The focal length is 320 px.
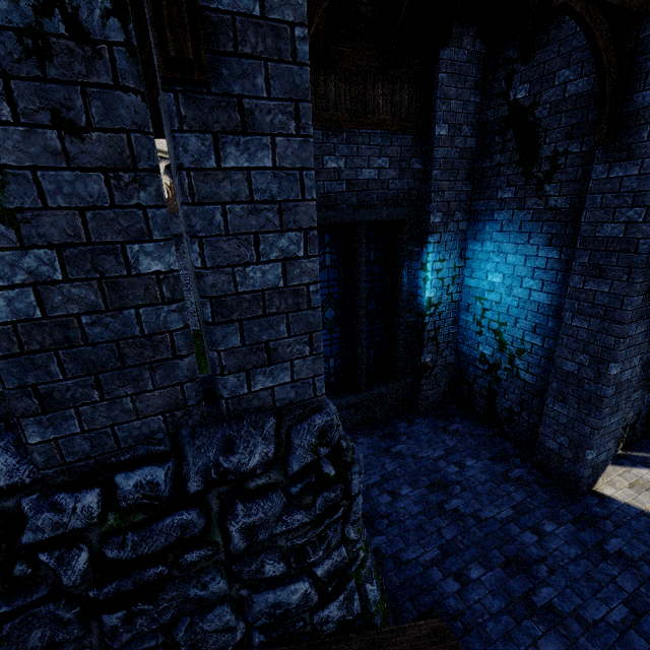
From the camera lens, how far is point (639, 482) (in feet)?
18.3

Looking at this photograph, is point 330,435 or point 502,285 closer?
point 330,435

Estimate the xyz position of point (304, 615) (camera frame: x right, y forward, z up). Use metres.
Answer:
(-0.17, 2.65, -2.37)

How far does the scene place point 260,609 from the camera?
8.27 feet

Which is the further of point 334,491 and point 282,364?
point 334,491

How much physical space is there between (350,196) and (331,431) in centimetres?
440

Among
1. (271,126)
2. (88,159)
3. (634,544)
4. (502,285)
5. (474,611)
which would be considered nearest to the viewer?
(88,159)

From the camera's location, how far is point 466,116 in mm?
5898

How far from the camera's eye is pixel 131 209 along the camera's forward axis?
1.77 meters

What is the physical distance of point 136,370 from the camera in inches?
79.4

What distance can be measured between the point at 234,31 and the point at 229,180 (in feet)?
2.41

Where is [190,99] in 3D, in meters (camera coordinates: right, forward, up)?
(-0.72, 1.74, 1.21)

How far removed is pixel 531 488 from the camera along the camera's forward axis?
5582mm

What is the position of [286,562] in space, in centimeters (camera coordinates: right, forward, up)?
(-30, 256, -187)

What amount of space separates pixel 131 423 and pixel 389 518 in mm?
4512

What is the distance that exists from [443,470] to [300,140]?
6.03 meters

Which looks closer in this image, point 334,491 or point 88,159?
point 88,159

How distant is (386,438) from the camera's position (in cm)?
695

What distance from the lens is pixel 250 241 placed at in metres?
2.07

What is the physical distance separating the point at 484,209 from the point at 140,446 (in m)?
6.79

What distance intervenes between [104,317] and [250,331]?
2.78 ft

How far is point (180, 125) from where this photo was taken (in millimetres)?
1759

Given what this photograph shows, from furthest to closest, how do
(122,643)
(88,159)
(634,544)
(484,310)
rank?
1. (484,310)
2. (634,544)
3. (122,643)
4. (88,159)
